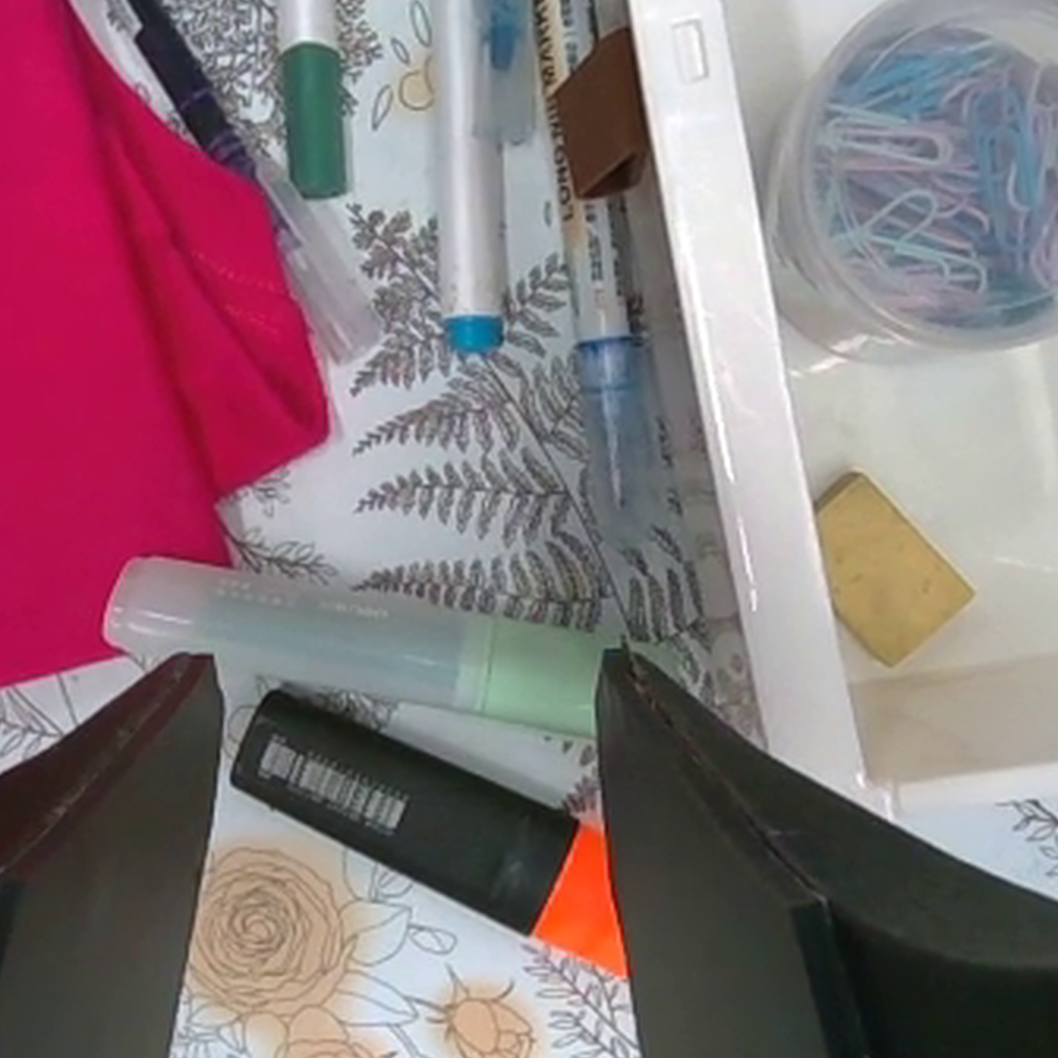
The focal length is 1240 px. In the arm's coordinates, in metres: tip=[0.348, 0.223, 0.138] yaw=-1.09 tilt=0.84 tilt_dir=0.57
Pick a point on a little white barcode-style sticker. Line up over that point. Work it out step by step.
Little white barcode-style sticker: pixel (329, 785)
Where the gripper would land: (471, 592)
Offset right in the picture ≈ -0.029 m
Offset up in the picture ≈ -0.041 m
Picture right, in the arm's axes = (cos(yaw), sin(yaw)) = (cos(-1.09), sin(-1.09)) = (0.462, -0.887)
Picture up, in the arm's axes = (-sin(yaw), cos(yaw)) = (0.887, 0.462)
Move = offset right × picture right + offset up × picture up = -0.029 × (0.462, -0.887) + (-0.041) × (0.887, 0.462) = (-0.050, 0.007) m
Target = tip + move = (0.348, 0.223) + (-0.050, 0.007) = (0.298, 0.230) m
Length of the move = √((-0.050)² + 0.007²) = 0.050 m
Lined up before the move (within 0.02 m)? 0.050 ≥ 0.02, so no
